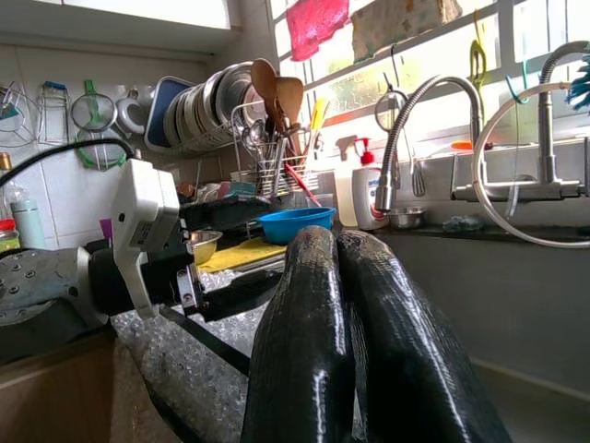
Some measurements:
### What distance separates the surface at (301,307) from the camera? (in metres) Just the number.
0.062

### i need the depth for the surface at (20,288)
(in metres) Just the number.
0.224

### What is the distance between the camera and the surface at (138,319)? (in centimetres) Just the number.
40.1

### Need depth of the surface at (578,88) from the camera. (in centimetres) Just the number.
36.0

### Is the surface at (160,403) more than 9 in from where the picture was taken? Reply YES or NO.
YES

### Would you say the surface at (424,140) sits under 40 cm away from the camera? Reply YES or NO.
NO

